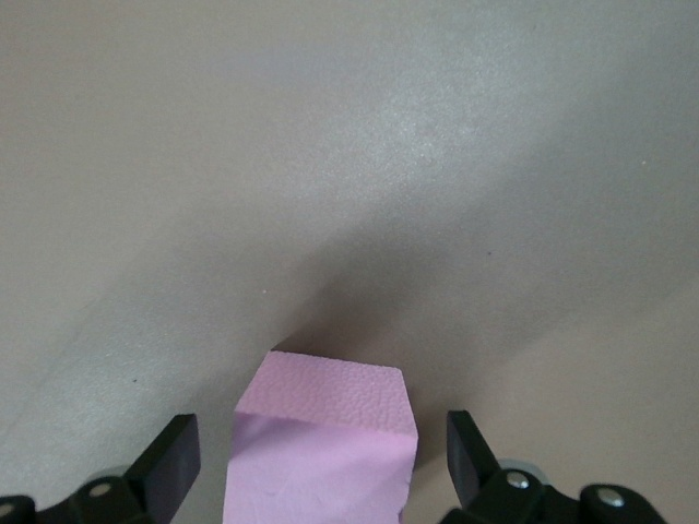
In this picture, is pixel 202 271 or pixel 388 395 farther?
pixel 202 271

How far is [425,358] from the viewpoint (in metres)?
0.192

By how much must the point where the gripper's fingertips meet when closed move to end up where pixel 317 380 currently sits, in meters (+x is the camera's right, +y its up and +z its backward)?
(-0.003, 0.014, -0.002)

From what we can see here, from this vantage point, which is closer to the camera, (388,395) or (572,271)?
(388,395)

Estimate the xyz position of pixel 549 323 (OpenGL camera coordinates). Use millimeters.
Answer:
(89, -27, -190)

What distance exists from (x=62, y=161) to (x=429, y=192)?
0.160 m

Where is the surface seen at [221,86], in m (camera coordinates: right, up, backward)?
(-0.056, 0.075, -0.178)

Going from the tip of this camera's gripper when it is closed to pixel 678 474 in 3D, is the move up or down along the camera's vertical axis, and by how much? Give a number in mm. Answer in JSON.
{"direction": "down", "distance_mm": 40}

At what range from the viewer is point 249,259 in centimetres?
18.7

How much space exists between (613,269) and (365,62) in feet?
0.464

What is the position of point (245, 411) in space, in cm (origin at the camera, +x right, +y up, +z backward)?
(-3.5, -4.8, -13.6)

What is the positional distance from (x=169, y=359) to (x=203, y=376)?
1.7cm

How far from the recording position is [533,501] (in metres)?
0.096

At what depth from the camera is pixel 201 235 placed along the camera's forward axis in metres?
0.186

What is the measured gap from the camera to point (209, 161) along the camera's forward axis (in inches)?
7.16

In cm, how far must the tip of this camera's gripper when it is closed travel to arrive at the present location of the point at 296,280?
6.0

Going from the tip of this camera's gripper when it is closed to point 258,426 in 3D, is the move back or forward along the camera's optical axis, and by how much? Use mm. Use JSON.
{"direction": "back", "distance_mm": 28}

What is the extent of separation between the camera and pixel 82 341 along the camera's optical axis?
192 mm

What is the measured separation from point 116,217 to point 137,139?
36 millimetres

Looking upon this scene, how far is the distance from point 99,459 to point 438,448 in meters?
0.160

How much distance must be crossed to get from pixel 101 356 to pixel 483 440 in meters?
0.169

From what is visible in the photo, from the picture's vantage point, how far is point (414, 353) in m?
0.192

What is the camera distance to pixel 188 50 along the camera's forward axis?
0.176 meters

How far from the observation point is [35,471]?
0.200m
